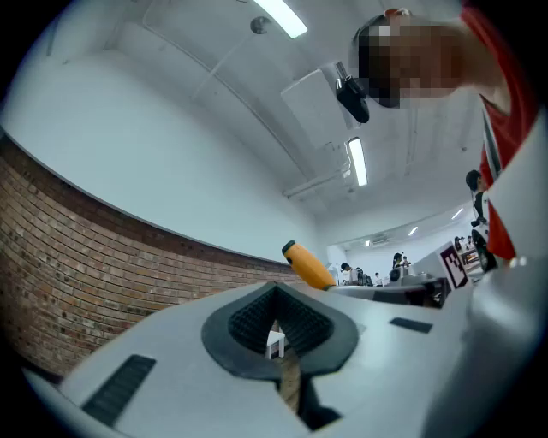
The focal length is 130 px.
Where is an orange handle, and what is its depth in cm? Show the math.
Pixel: (309, 266)
Edges: (299, 276), (317, 258)
Apparent span = √((317 − 299)² + (276 − 258)²) = 25 px
Physical span ≈ 2.6 cm
Distance = focal length × physical span / apparent span = 130 × 2.6 / 25 = 13.5 cm
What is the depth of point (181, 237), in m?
1.005
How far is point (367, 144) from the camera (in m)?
1.975
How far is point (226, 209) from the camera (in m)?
1.361
